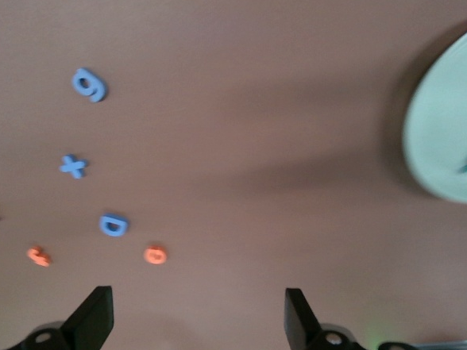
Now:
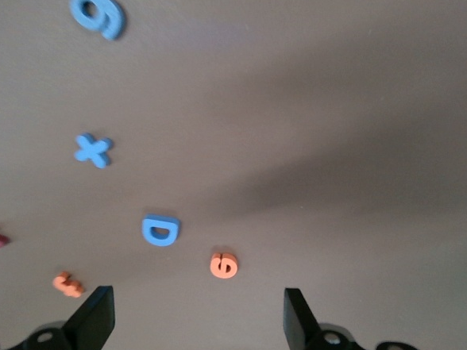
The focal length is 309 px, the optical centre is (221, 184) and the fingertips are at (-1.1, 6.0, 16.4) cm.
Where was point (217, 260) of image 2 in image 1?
[152, 250]
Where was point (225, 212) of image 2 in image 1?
[164, 218]
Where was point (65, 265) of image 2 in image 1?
[39, 241]
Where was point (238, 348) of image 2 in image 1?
[161, 316]
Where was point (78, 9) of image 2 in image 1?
[76, 83]
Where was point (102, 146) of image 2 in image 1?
[80, 164]
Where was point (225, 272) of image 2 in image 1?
[156, 259]
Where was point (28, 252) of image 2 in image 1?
[12, 229]
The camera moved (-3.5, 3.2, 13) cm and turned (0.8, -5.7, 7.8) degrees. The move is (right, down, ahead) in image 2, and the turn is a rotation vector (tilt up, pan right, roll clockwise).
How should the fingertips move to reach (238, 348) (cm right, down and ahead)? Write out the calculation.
In image 1: (161, 316)
Lens distortion: small
Without the rotation = (161, 316) rotated by (-0.8, 5.7, -7.8) degrees = (211, 324)
Disparity in x = 211 - 238 = -27 px
Pixels from centre = 211 - 221 = -10 px
Depth = (focal length * move right - pixels from centre * move ahead) / disparity = (309 * (-3.5) - (-10) * 13) / (-27) = (-1081.5 - (-130)) / (-27) = -951.5 / (-27) = 35.2 cm
Right of the camera ~ 1.9 cm
Down from the camera ~ 18.9 cm
From the fingertips = (right, down, depth) - fingertips = (1.9, 18.9, 35.2) - (-1.1, 6.0, 16.4) = (3.0, 12.9, 18.8) cm
Between the fingers? no
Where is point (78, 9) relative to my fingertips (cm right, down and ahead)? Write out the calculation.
In image 1: (76, 83)
Lens distortion: small
Without the rotation = (76, 83) rotated by (-0.8, 5.7, -7.8) degrees = (101, 109)
Disparity in y = 109 - 9 = 100 px
Pixels from centre = 109 - 184 = -75 px
Depth = (focal length * move down - pixels from centre * move ahead) / disparity = (309 * 3.2 - (-75) * 13) / 100 = (988.8 - (-975)) / 100 = 1963.8 / 100 = 19.6 cm
Right of the camera ~ -9.3 cm
Down from the camera ~ -11.3 cm
From the fingertips = (right, down, depth) - fingertips = (-9.3, -11.3, 19.6) - (-1.1, 6.0, 16.4) = (-8.2, -17.3, 3.2) cm
Between the fingers? no
